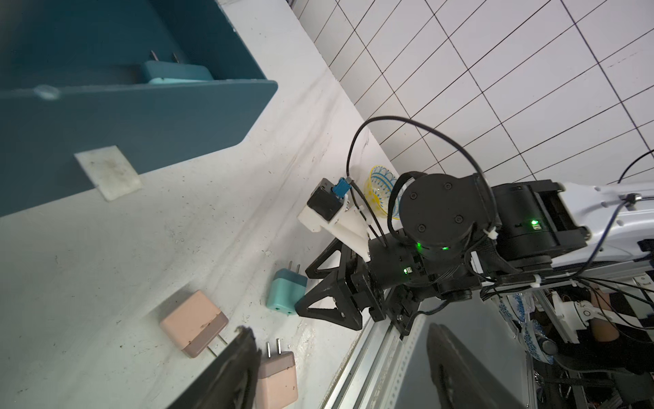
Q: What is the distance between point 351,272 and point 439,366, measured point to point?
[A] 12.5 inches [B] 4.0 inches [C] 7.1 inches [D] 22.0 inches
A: C
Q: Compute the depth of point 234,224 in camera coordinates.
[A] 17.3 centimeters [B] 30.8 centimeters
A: B
